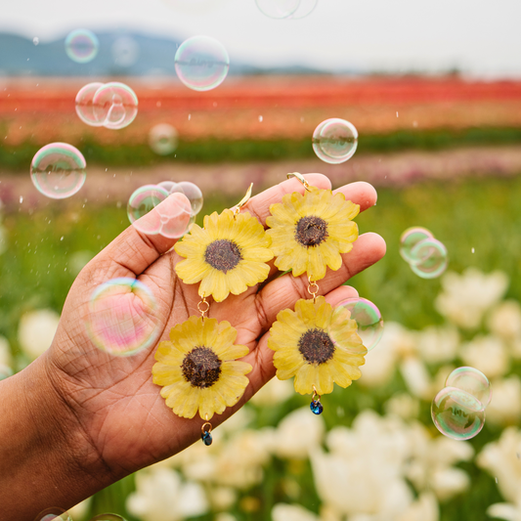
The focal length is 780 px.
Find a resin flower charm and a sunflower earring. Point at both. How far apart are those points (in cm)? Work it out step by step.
Resin flower charm: at (201, 368), depth ≈ 34.3 cm
Sunflower earring: at (207, 337), depth ≈ 34.6 cm
Difference across the image ≈ 1.3 cm
Depth difference = 34.6 − 34.3 = 0.3 cm
Total distance = √(difference across the image² + depth difference²) = √(1.3² + 0.3²) = 1.3 cm
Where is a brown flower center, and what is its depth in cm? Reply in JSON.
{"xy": [201, 367], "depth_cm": 34.3}
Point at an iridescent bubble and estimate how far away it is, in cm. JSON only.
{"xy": [122, 317], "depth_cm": 34.8}
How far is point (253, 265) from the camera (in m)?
0.352
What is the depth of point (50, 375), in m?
0.346
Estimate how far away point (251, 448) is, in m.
0.354
